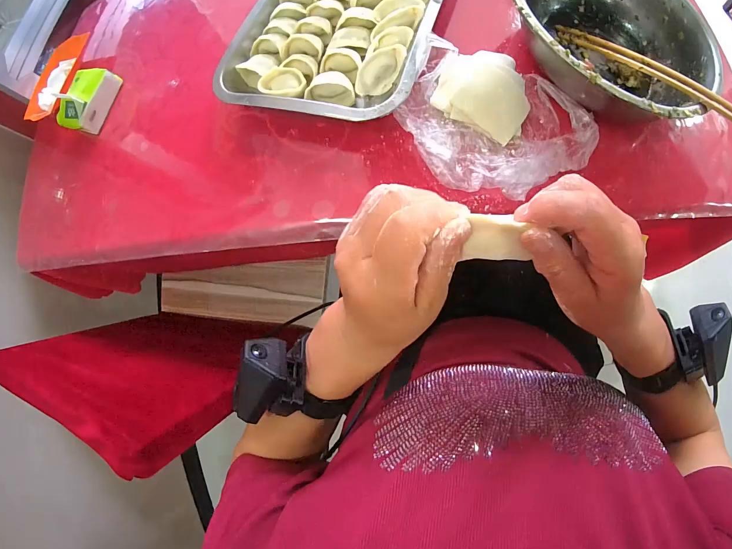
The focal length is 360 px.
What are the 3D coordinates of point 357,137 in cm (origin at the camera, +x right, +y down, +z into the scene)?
(-1.0, -12.6, 31.4)

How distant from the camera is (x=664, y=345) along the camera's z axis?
0.589ft

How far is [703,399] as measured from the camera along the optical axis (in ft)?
0.602

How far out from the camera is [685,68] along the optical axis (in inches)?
8.42

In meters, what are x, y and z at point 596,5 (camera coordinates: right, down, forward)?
(0.259, -0.314, 0.263)

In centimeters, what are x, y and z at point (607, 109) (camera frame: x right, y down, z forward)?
(23.7, -16.4, 27.1)

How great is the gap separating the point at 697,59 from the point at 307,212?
17.10 inches

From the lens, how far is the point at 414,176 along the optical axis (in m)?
0.301

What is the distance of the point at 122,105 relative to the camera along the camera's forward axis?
0.392 meters

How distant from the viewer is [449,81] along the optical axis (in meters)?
0.284

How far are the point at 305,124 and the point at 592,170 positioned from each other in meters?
0.279

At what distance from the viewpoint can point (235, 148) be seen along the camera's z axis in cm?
34.0

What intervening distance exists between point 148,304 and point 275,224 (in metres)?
0.924

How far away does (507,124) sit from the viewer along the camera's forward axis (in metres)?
0.275

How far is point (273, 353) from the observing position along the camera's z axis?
221mm

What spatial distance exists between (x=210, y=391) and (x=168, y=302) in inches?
18.51

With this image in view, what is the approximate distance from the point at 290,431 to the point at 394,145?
10.11 inches
